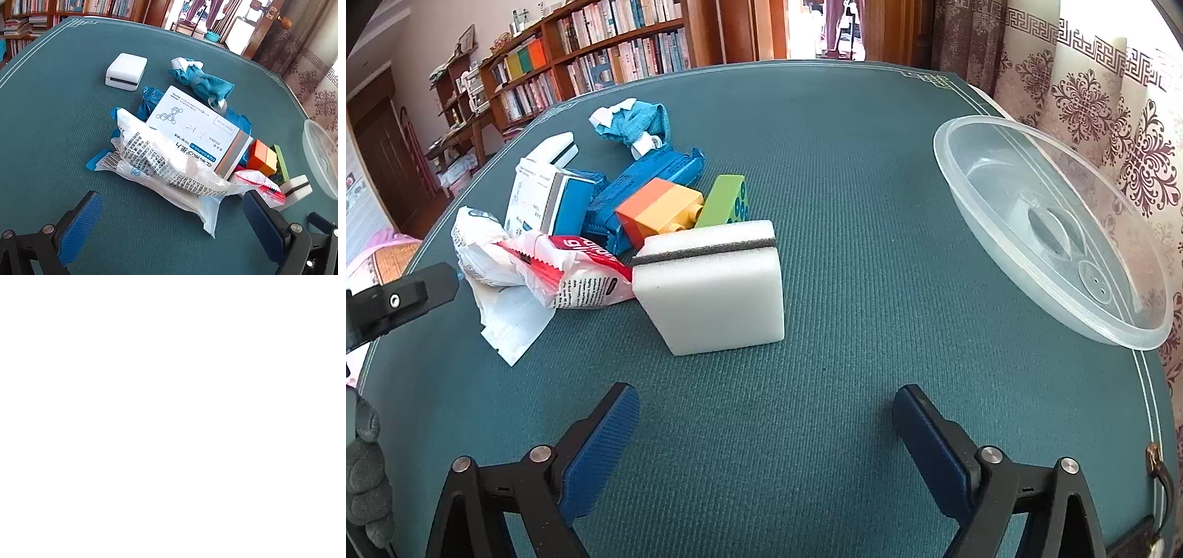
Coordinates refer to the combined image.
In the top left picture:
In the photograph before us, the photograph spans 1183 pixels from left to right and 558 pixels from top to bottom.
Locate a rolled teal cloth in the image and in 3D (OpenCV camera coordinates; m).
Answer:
(200, 79), at (0.048, -0.088, 0.250)

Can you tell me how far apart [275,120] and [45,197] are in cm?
40.0

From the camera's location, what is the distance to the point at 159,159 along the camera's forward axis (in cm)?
12.7

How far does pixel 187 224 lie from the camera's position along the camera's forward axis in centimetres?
14.3

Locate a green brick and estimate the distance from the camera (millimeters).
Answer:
[282,160], 198 millimeters

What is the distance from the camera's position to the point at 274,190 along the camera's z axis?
0.483 ft

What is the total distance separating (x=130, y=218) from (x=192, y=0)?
2.989m

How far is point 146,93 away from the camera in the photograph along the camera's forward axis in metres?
0.217

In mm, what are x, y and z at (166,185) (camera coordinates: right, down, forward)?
(-2, 39, 136)

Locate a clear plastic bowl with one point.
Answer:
[323, 157]

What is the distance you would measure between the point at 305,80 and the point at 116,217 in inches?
37.94

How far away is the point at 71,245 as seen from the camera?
0.200 feet

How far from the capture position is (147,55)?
310 mm

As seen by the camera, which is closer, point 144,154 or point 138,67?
point 144,154

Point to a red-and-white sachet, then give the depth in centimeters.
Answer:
(259,183), 14.7 centimeters

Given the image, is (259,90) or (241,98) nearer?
(241,98)

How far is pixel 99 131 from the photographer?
17.7cm

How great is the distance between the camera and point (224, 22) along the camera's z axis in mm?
3280

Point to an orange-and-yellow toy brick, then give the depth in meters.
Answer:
[263, 156], 0.187 meters

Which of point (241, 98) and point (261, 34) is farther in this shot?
point (261, 34)

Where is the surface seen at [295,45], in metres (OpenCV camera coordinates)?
(0.667, -0.500, 0.635)

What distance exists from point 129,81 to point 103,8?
121.4 centimetres

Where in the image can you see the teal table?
(33, 141)
